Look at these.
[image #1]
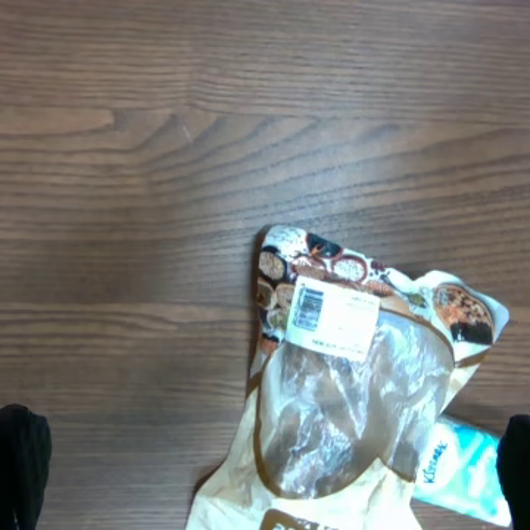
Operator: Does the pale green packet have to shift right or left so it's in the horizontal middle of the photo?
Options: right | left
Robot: left
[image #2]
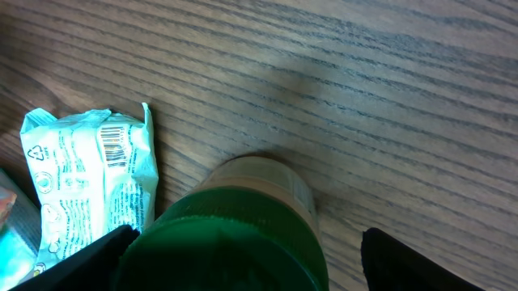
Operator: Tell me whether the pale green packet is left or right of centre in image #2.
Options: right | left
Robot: left
